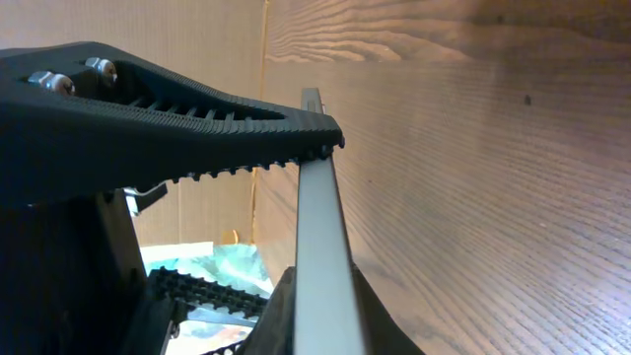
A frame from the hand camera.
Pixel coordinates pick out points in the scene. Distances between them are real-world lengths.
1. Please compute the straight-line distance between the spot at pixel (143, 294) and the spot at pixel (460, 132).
As the crow flies, the spot at pixel (143, 294) to the spot at pixel (460, 132) is 0.202 m.
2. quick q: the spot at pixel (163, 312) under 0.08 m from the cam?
nope
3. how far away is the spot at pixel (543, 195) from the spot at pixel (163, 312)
The straight-line distance between the spot at pixel (163, 312) and the spot at pixel (543, 195) is 0.187 m.
